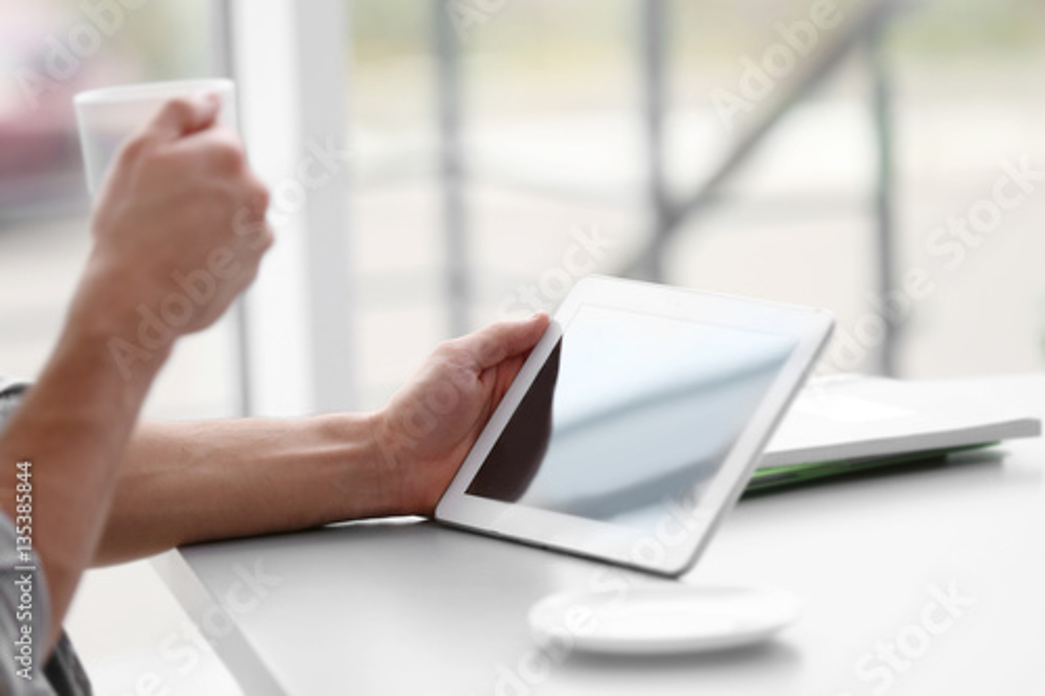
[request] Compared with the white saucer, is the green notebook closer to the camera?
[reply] no
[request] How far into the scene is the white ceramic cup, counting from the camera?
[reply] The camera is separated from the white ceramic cup by 141 cm.
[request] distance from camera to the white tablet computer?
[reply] The range from the camera to the white tablet computer is 151 cm.
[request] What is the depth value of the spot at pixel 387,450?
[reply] The depth of the spot at pixel 387,450 is 159 cm.
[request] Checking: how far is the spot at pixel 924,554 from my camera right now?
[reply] The distance between the camera and the spot at pixel 924,554 comes out to 145 cm.
